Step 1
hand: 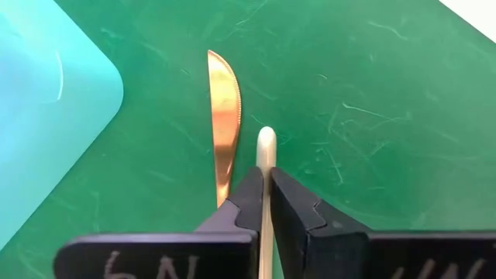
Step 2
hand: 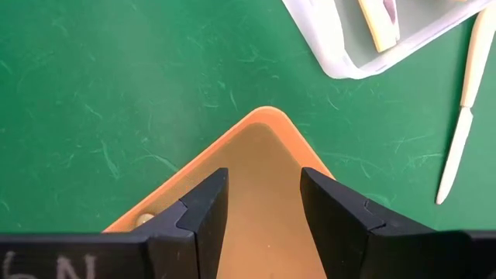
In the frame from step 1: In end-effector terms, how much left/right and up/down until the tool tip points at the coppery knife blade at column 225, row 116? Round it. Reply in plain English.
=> 0.02 m left and 0.03 m up, roughly.
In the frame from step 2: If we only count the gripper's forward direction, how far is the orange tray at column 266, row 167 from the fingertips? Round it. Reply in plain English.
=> Roughly 0.13 m ahead of the tips.
